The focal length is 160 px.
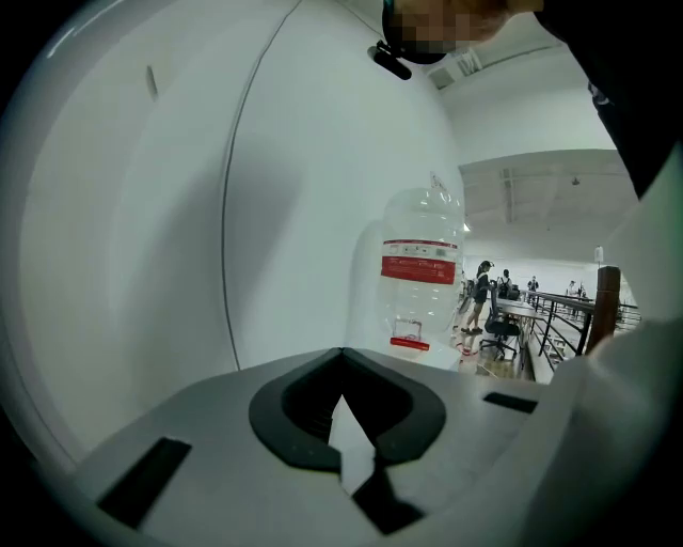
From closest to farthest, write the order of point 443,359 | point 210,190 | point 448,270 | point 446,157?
point 210,190 → point 448,270 → point 443,359 → point 446,157

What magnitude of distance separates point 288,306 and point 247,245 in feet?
0.561

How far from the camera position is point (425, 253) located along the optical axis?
35.8 centimetres

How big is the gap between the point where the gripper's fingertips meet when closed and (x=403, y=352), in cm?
37.0

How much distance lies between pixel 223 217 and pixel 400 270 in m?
0.419

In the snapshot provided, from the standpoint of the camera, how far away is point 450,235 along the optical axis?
357 millimetres

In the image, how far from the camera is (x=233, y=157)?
0.264 m

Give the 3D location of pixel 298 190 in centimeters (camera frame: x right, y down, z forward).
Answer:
(-10.6, -20.0, 36.7)

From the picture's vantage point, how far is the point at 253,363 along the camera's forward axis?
32.6 centimetres

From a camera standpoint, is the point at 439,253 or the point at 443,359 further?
the point at 443,359

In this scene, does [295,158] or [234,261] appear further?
[295,158]

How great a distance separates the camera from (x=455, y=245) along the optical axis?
35.4 cm

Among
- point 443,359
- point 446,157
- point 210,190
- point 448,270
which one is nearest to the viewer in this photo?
point 210,190

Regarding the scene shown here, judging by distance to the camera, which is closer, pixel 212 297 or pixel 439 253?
pixel 212 297

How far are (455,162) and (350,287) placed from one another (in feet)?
5.046

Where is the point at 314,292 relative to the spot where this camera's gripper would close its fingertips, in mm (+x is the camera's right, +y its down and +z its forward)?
(-79, 2, 310)

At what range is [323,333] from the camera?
44.8cm

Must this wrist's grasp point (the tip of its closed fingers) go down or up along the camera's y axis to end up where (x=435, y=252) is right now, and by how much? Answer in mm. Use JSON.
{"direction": "up", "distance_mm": 98}

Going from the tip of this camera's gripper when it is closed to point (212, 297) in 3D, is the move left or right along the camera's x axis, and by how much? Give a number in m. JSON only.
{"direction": "left", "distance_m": 0.265}

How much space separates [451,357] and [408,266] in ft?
1.146

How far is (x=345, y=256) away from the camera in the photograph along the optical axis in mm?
474

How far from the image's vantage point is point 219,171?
0.253m

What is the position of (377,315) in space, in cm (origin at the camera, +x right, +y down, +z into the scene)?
(13.5, 16.6, 58.3)

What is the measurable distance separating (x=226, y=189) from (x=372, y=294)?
20.40 inches

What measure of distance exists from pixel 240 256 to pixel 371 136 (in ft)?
2.004

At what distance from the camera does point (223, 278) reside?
0.284m

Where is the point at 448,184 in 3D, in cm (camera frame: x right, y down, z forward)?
(79.1, -64.2, 97.0)
